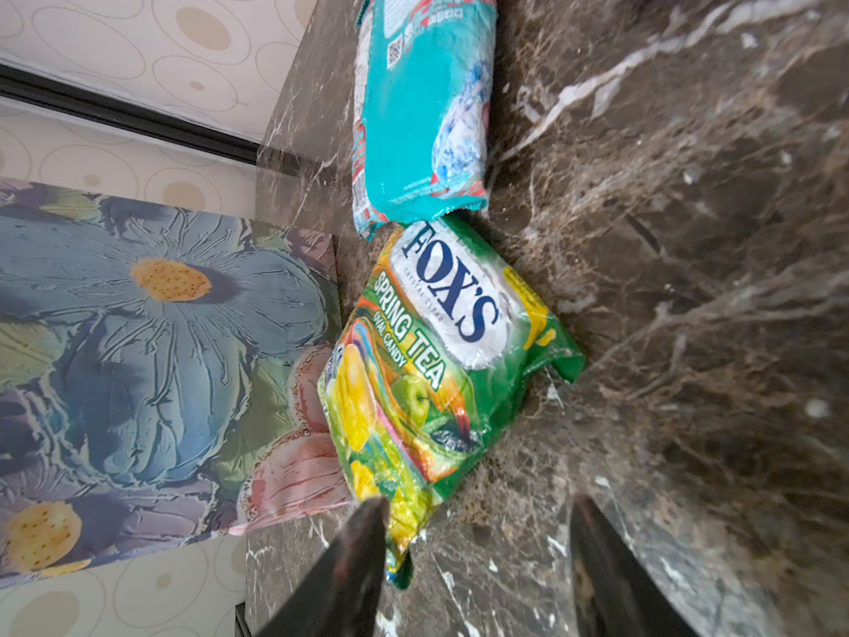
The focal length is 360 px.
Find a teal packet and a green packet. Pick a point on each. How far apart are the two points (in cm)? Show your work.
Teal packet: at (428, 30), depth ≈ 15.4 cm
Green packet: at (450, 335), depth ≈ 15.2 cm
Gap in the image plane ≈ 12.1 cm
Depth gap = 15.4 − 15.2 = 0.2 cm
Total distance = √(gap in the image plane² + depth gap²) = √(12.1² + 0.2²) = 12.1 cm
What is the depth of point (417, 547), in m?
0.200
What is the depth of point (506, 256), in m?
0.162
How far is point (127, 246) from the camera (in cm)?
21.4
